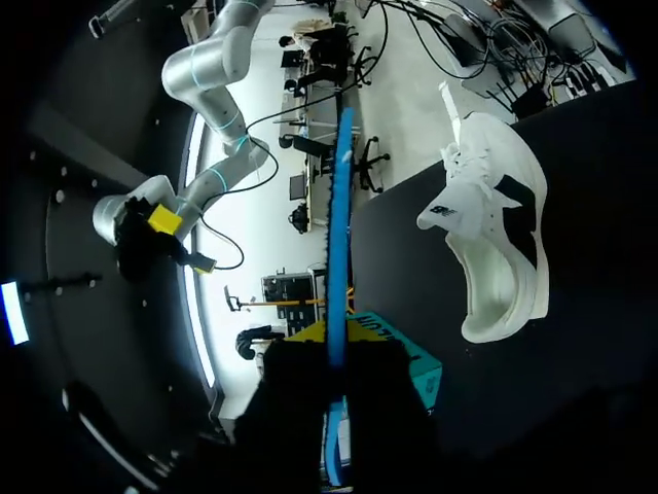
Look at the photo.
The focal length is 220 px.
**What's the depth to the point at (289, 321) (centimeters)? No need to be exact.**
278 cm

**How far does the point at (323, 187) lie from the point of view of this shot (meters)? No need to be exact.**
3.35 m

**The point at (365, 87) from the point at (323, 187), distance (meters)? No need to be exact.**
1.68 m

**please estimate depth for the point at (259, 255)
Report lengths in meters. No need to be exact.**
3.11 m

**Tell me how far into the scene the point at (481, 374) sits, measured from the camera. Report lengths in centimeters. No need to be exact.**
25 cm

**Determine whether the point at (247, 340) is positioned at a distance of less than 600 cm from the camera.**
yes

